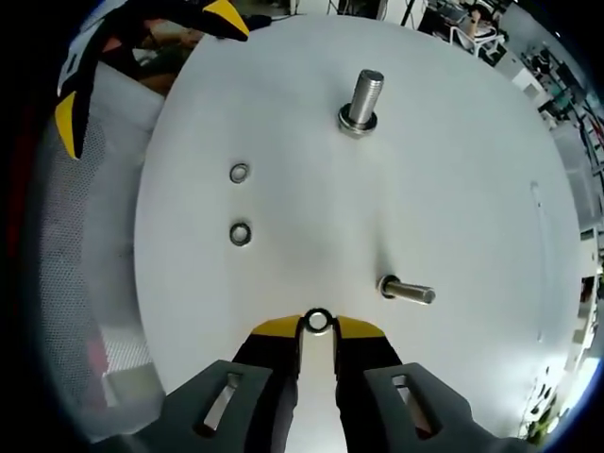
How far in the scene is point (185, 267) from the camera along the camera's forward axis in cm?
14.4

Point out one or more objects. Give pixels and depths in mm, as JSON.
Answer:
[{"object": "small bolt", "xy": [406, 291], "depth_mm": 106}]

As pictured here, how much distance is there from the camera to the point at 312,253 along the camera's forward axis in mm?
148

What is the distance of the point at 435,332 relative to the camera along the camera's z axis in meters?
0.136

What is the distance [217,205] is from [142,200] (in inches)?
3.98

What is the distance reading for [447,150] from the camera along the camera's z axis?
170 mm

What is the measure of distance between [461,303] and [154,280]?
28.9 cm

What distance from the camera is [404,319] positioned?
13.9cm

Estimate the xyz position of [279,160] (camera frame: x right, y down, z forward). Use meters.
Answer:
(-0.026, -0.059, 0.161)

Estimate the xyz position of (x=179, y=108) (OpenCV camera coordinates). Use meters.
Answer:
(-0.164, -0.154, 0.177)

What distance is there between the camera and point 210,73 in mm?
189

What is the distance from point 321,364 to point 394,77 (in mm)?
330

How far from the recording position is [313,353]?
13.4 centimetres

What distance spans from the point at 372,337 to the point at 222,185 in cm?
15.6

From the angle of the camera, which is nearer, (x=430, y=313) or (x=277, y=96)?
(x=430, y=313)

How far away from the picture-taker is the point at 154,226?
0.492ft

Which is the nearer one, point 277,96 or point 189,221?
point 189,221

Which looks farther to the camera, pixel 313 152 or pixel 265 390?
pixel 313 152
